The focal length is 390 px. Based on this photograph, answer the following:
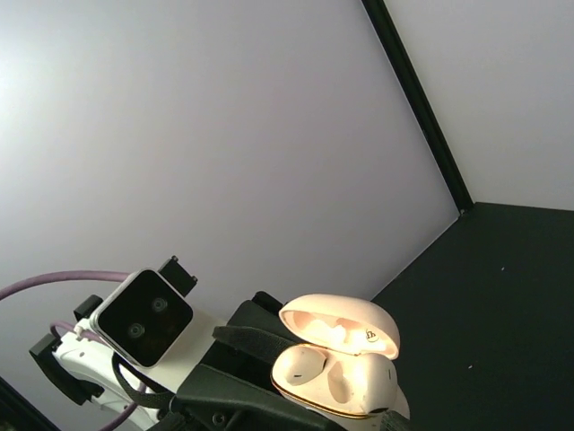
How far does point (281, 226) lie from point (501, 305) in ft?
1.392

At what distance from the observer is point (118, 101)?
657 mm

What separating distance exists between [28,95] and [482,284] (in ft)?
2.808

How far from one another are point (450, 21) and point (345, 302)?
0.763 meters

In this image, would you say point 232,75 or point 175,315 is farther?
point 232,75

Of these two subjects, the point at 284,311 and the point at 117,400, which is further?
the point at 117,400

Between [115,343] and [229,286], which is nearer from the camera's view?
[115,343]

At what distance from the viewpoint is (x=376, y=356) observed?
14.3cm

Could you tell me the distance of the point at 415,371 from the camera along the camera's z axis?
65.3 centimetres

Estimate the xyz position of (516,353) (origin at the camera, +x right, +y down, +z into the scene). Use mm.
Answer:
(341, 205, 586)

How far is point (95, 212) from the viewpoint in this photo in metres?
0.663

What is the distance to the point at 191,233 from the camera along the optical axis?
0.735 metres

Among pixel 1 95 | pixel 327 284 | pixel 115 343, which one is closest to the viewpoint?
pixel 115 343

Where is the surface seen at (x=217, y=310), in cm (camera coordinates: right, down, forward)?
(-14.0, 19.0, 77.3)

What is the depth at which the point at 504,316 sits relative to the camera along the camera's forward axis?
652 millimetres

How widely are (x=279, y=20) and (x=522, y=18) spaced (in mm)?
418

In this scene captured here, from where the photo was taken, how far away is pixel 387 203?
913mm

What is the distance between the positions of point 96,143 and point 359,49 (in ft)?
1.861

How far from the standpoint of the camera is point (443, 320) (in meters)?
0.715

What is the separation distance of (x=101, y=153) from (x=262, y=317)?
22.17 inches

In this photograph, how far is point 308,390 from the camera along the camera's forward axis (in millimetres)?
148

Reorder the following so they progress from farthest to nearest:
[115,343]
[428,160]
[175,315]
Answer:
[428,160]
[175,315]
[115,343]

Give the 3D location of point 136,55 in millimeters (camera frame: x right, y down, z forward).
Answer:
(-260, -277, 660)
